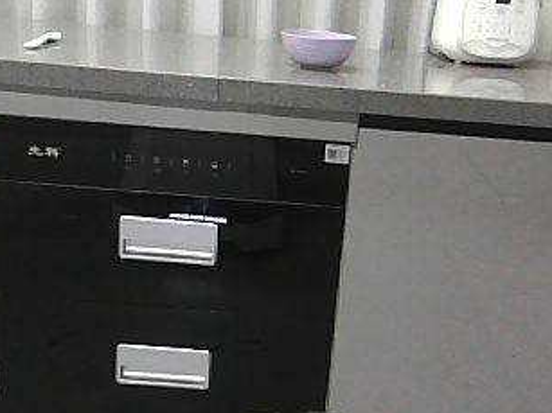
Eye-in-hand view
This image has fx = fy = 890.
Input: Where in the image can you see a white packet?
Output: Not visible
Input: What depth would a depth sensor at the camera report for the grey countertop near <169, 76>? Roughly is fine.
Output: 1.4 m
